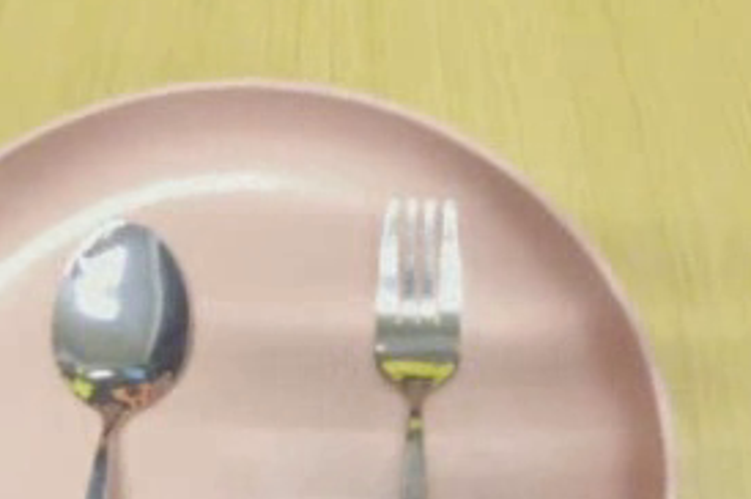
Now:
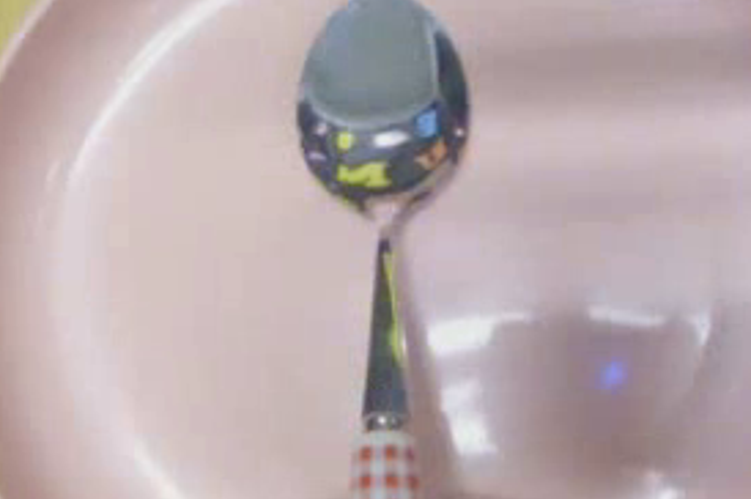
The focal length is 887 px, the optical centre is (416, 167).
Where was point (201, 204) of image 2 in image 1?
[47, 388]
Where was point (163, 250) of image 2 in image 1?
[9, 421]
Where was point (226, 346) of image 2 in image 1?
out of view
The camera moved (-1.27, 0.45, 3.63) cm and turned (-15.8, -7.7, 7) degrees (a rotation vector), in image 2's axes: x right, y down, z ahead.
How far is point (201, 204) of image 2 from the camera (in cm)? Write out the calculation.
Match in image 1: (47, 388)
Lens distortion: too large to triangulate
Estimated depth: about 18.5 cm
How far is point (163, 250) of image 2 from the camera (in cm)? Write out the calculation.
Match in image 1: (9, 421)
Lens distortion: too large to triangulate
Estimated depth: about 18.3 cm
